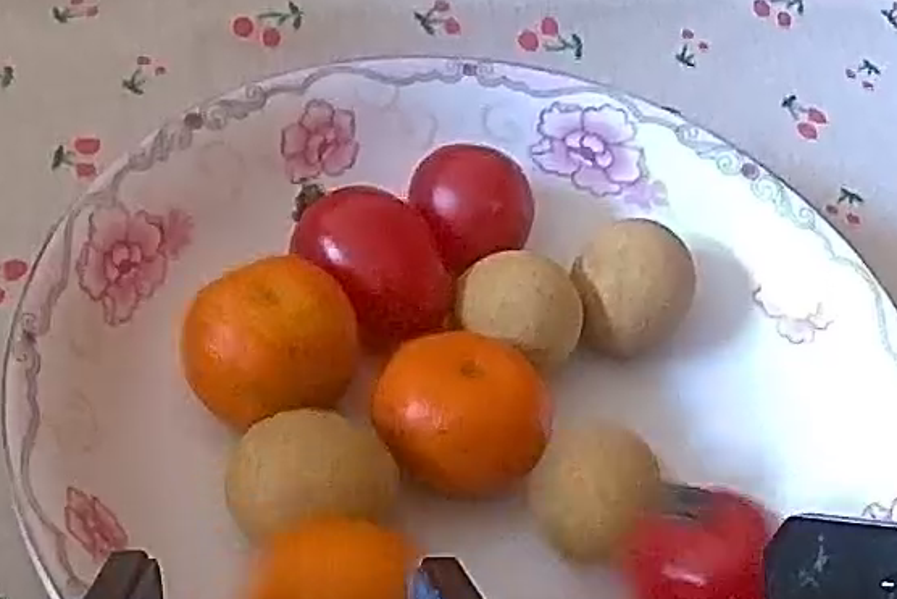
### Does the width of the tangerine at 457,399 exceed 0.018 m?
Yes.

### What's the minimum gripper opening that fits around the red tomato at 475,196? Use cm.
2.4 cm.

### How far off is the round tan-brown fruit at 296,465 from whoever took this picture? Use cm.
21.0 cm.

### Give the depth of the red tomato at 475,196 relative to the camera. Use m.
0.255 m.

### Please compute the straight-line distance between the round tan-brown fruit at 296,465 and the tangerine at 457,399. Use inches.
1.3 in.

